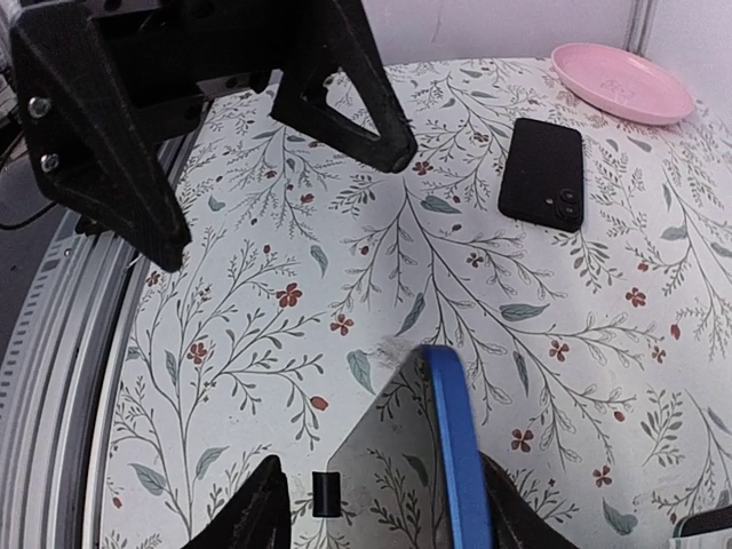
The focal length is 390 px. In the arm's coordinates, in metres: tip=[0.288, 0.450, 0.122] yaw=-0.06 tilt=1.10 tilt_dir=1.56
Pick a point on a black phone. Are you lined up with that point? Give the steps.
Black phone: pixel (542, 188)
Where the gripper would land if lowered straight down: (395, 500)
Offset right in the image ≈ 0.134 m
Offset up in the image ≈ 0.218 m
Image right, in the arm's axes = (cos(yaw), sin(yaw)) = (cos(-0.06), sin(-0.06)) = (0.998, -0.060)
Image up, in the arm's axes = (-sin(yaw), cos(yaw)) = (0.060, 0.998)
Move = offset right × image right + offset up × image up = 0.134 × (0.998, -0.060) + 0.218 × (0.060, 0.998) = (0.147, 0.210) m
New position = tip + move = (0.288, 0.450) + (0.147, 0.210) = (0.435, 0.660) m
Length of the move = √(0.147² + 0.210²) = 0.256 m
Lined up (within 0.02 m)? 0.256 ≥ 0.02, so no
